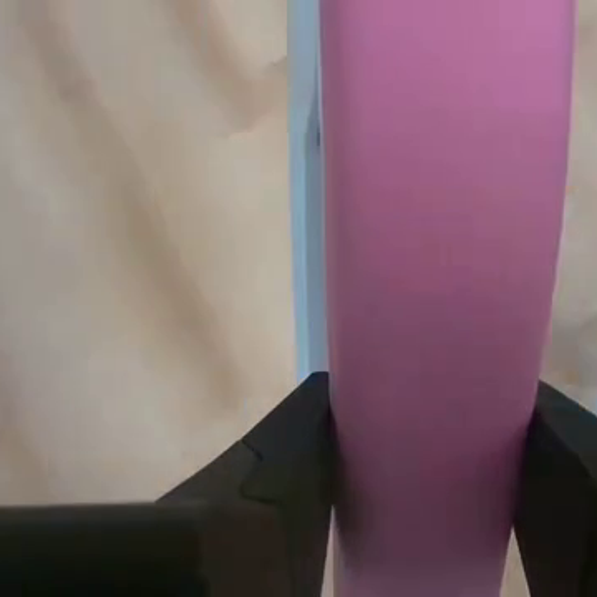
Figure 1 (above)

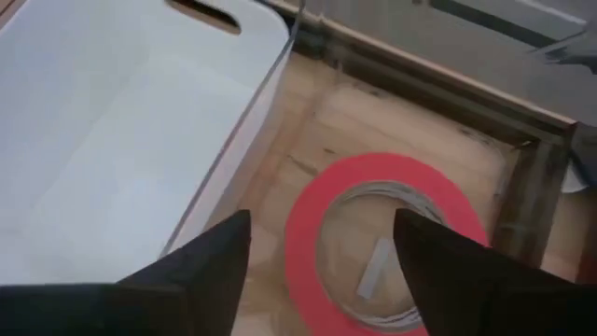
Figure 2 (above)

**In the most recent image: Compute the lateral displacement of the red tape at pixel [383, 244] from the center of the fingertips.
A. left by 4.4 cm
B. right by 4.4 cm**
B

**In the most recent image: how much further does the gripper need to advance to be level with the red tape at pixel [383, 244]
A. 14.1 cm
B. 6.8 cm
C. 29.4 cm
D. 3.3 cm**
B

